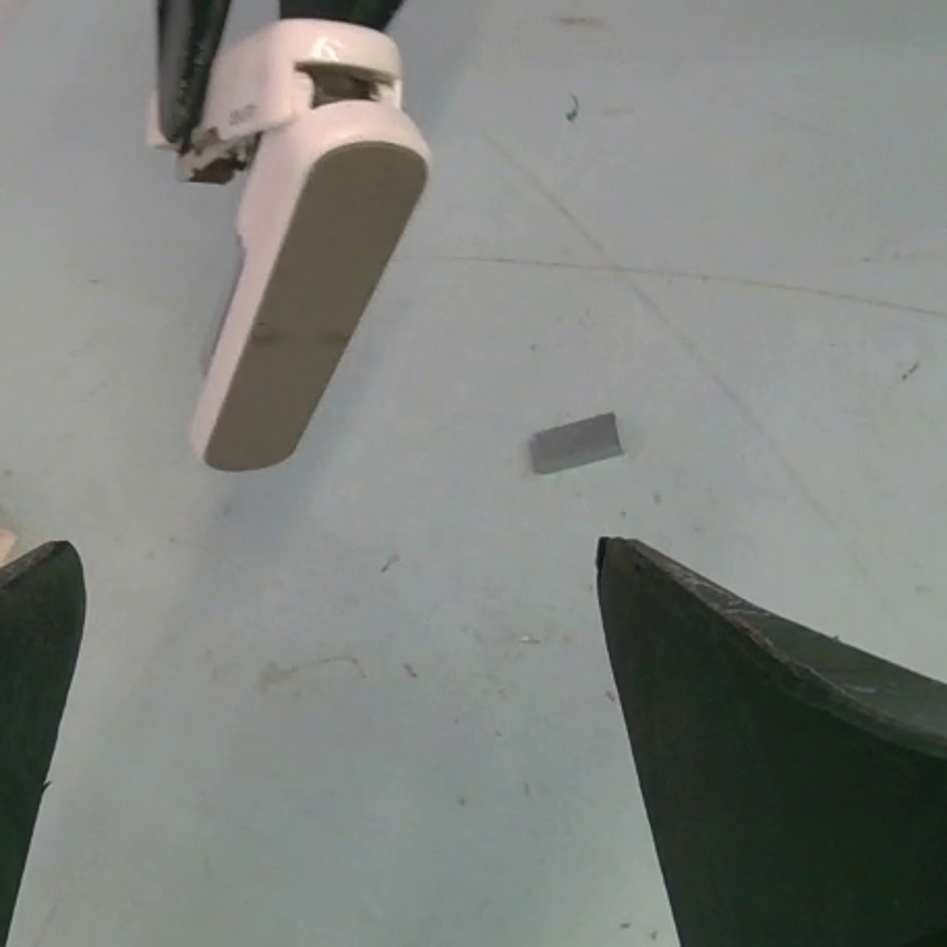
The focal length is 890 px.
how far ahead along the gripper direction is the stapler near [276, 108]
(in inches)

3.0 in

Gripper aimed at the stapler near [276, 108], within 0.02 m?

No

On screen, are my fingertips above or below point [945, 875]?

Above

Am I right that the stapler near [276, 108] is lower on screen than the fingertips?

No

